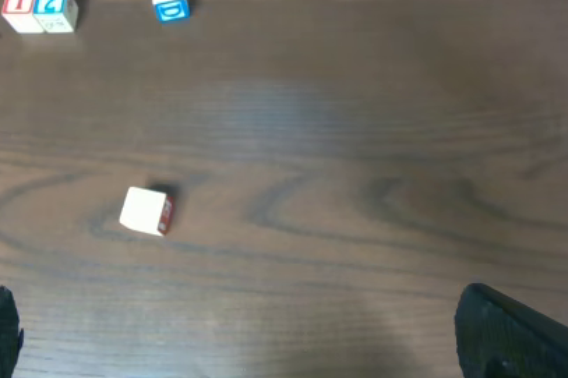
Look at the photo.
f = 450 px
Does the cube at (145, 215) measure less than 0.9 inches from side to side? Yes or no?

No.

